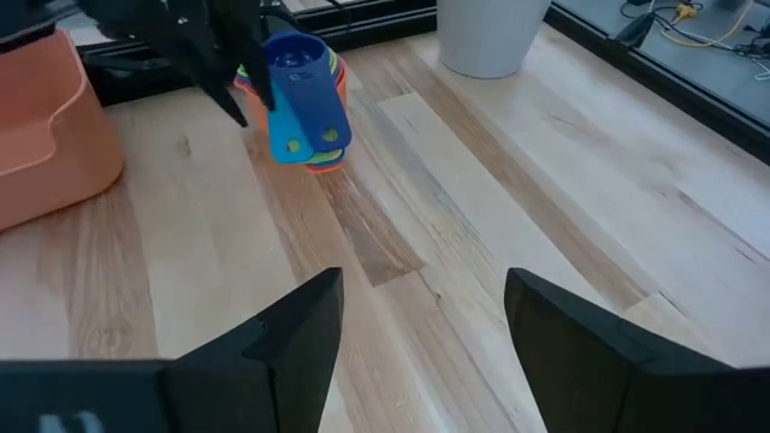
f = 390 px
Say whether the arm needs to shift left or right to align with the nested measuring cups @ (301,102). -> left
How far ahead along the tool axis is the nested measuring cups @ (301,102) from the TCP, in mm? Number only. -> 168
